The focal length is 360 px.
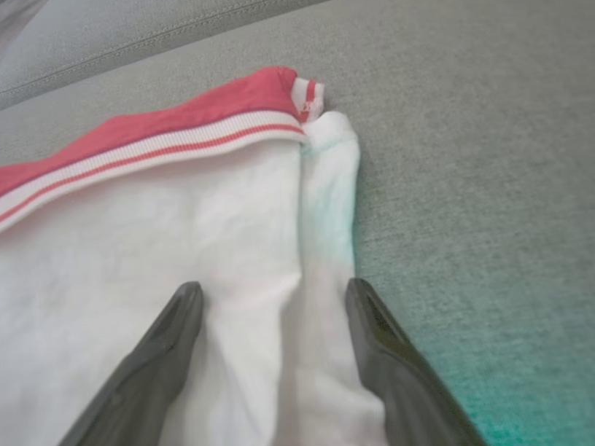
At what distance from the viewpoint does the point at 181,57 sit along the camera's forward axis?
0.795 ft

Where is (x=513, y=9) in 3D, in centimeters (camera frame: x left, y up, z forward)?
(-10.2, 10.1, 18.5)

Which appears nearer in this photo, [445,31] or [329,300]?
[329,300]

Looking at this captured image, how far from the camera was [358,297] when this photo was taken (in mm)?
91

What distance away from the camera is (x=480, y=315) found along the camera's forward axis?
0.293ft

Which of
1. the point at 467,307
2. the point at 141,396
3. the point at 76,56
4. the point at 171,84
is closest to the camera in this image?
the point at 141,396

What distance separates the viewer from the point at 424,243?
104 mm

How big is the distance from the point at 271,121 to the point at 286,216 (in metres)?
0.038

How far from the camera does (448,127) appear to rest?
0.134 meters

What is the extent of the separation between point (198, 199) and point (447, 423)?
0.093 m

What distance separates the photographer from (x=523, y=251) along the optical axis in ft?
0.323

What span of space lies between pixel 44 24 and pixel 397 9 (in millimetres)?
518

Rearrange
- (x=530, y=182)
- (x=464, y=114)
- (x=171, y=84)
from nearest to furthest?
1. (x=530, y=182)
2. (x=464, y=114)
3. (x=171, y=84)

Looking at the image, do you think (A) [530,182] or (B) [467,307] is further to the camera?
(A) [530,182]

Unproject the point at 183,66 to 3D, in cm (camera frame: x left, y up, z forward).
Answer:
(7.1, 9.6, 22.7)

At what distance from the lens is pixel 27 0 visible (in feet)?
8.718

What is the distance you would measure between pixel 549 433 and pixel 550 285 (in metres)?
0.035

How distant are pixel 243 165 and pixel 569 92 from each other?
0.382 feet

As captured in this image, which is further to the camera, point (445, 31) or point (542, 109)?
point (445, 31)

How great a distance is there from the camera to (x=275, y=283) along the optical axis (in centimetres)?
9.9

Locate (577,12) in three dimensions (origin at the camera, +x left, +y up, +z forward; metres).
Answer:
(-0.124, 0.094, 0.174)

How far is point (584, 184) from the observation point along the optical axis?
0.108 metres

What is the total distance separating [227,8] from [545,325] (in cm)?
45.1
